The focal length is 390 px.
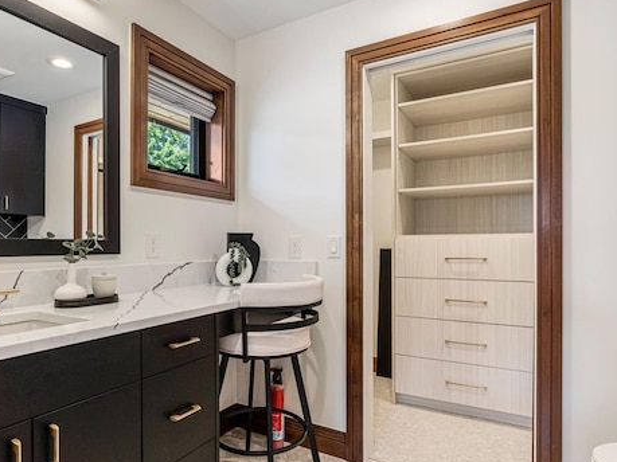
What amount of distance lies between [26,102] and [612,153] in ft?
7.30

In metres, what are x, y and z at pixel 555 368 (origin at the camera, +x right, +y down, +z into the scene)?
(0.99, 0.56, 1.63)

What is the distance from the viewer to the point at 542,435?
1.64 m

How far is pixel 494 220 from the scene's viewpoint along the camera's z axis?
3.05 m

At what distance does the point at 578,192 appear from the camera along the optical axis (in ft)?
5.41

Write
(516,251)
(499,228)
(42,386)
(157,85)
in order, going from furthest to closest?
(499,228) → (516,251) → (157,85) → (42,386)

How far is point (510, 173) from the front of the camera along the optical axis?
302 cm

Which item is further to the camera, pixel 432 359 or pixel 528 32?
pixel 432 359

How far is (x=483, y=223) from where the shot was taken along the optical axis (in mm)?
3077

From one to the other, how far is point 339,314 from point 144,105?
56.1 inches

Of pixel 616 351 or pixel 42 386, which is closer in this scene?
pixel 42 386

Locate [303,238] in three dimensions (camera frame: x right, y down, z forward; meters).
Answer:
(-0.04, 0.05, 2.19)

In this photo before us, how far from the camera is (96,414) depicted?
988 mm

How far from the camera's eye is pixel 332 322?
6.89 ft

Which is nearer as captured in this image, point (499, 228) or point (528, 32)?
point (528, 32)

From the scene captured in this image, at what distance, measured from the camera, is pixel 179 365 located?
1.27m

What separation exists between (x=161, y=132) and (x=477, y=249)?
2.03 metres

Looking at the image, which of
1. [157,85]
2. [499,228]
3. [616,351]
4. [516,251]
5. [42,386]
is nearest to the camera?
[42,386]

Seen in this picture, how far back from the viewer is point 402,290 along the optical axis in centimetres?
278

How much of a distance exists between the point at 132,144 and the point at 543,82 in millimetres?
1777

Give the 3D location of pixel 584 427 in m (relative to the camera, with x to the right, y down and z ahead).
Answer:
(1.08, 0.78, 1.60)

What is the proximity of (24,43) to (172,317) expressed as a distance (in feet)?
3.80

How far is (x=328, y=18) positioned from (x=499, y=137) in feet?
4.30
